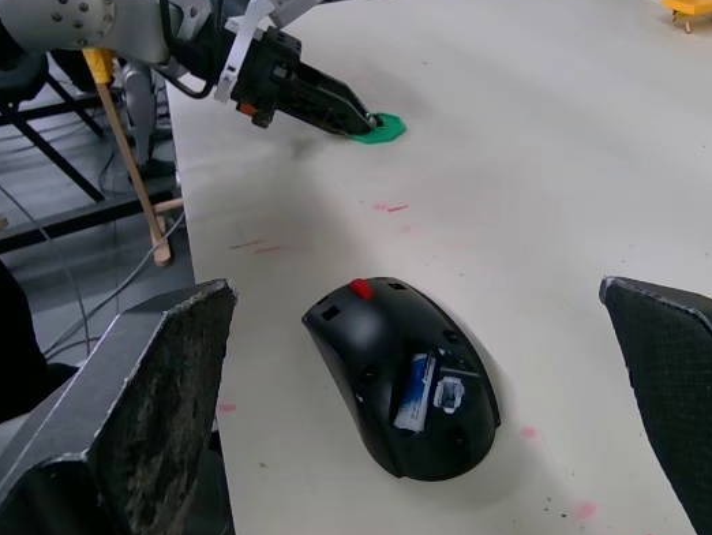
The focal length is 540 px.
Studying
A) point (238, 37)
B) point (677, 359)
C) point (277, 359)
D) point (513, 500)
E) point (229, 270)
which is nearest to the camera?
point (677, 359)

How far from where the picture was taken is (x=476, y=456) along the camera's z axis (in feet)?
0.687

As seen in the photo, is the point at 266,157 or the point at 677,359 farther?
the point at 266,157

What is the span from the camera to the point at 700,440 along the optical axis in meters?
0.073

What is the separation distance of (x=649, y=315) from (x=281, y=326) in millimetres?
216

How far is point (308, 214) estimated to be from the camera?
0.359m

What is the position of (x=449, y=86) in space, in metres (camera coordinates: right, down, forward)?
(0.089, -0.174, 0.504)

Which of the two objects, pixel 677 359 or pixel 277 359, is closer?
pixel 677 359

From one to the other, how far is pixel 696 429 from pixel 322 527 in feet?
0.518

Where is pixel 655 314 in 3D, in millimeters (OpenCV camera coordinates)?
(49, 8, 85)

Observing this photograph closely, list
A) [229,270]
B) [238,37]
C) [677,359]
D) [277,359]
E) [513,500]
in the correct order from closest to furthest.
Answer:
[677,359] < [513,500] < [277,359] < [229,270] < [238,37]

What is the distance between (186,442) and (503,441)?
173mm

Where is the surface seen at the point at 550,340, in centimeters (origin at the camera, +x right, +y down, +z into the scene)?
(9.6, 3.6, 26.0)

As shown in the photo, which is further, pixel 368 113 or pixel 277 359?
pixel 368 113

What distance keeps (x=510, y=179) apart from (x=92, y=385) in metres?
0.349

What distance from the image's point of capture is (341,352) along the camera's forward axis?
23.5cm

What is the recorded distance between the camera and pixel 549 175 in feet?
1.225

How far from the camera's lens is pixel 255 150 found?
43.4 cm

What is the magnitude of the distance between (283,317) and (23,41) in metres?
0.264

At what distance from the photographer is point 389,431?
210 mm

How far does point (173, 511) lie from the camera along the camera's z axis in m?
0.073

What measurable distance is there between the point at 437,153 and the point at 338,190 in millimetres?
87

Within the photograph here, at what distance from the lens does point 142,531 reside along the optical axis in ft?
0.213
